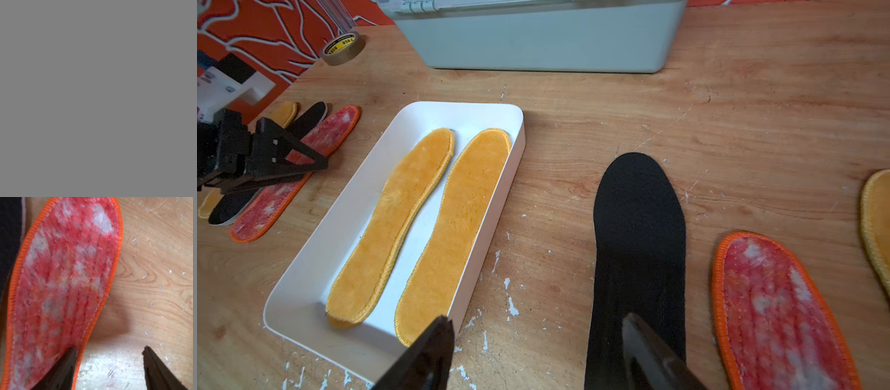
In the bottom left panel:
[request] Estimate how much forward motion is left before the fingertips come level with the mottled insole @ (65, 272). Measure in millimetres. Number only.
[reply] 26
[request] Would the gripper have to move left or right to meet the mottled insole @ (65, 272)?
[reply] left
